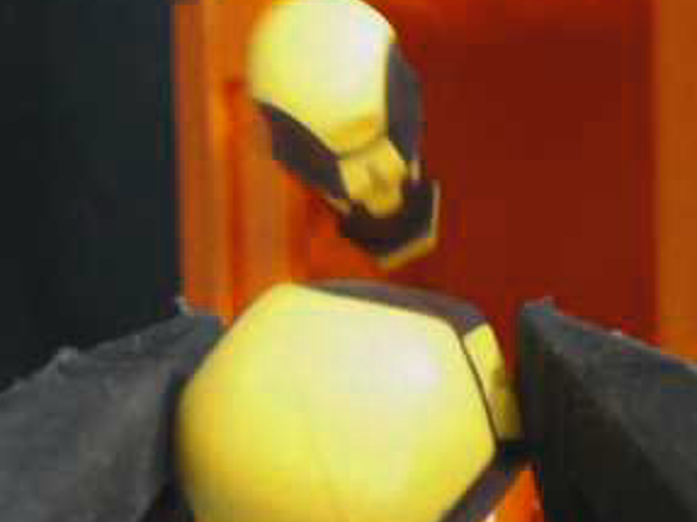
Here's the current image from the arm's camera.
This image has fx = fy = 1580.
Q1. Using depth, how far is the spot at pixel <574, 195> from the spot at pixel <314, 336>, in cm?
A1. 29.1 cm

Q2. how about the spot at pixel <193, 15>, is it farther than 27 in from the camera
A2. no

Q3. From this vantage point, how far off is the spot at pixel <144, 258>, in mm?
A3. 522 mm

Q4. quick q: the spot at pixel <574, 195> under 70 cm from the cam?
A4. yes

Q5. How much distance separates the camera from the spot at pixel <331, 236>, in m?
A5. 0.310 m

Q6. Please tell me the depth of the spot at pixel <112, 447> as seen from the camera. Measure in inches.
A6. 4.1 in

